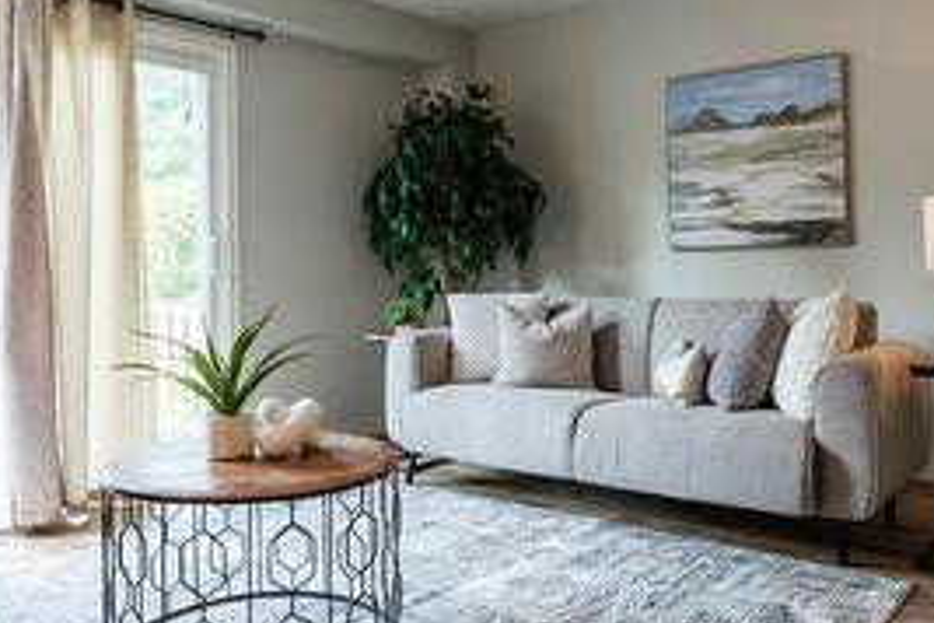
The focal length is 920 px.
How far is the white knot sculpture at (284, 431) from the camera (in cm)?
246.7
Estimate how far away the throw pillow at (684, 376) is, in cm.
364.6
